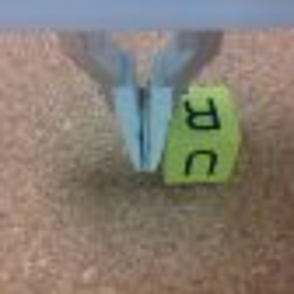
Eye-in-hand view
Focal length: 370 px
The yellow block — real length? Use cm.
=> Approx. 4.5 centimeters.
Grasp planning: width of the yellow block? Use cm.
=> Approx. 3.2 centimeters.
